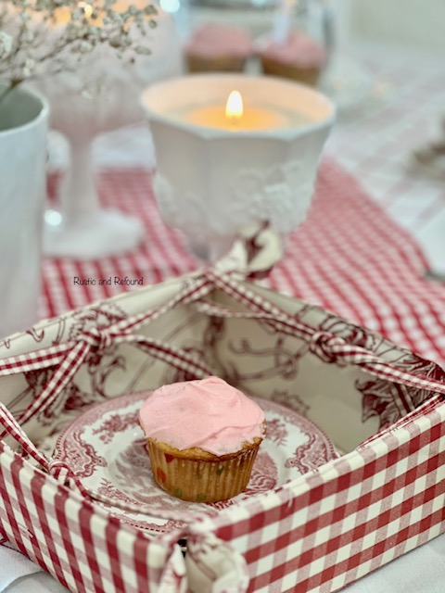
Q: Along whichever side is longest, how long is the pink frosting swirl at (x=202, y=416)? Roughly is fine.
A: 7cm
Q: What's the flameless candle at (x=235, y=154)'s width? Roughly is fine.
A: 13cm
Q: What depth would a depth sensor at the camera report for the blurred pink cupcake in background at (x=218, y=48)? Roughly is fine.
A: 132cm
